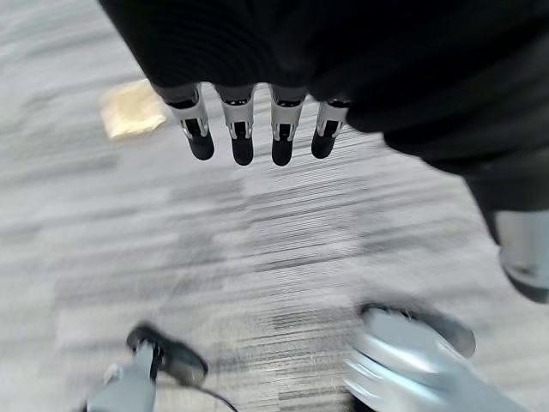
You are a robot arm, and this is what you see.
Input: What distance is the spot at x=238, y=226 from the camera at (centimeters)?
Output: approx. 61.7 centimeters
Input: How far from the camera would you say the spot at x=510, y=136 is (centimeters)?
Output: approx. 7.0 centimeters
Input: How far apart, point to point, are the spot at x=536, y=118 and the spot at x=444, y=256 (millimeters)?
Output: approx. 590 millimeters
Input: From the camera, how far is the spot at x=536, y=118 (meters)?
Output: approx. 0.079 meters
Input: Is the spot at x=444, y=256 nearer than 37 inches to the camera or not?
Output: yes
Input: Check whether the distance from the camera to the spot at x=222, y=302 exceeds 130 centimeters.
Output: no
